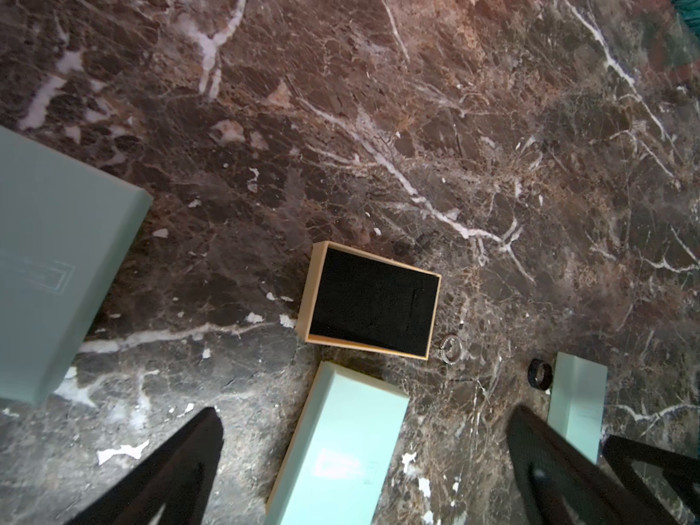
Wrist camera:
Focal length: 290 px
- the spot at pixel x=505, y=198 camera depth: 23.9 cm
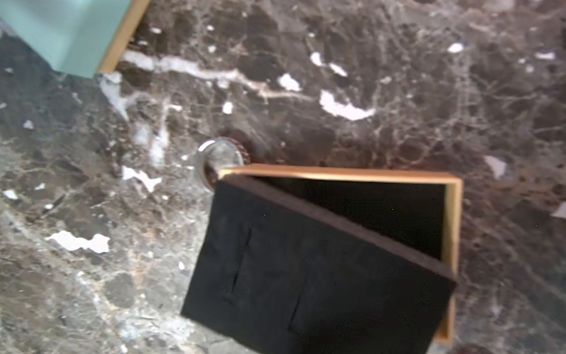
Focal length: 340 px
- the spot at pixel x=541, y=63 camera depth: 10.5 cm
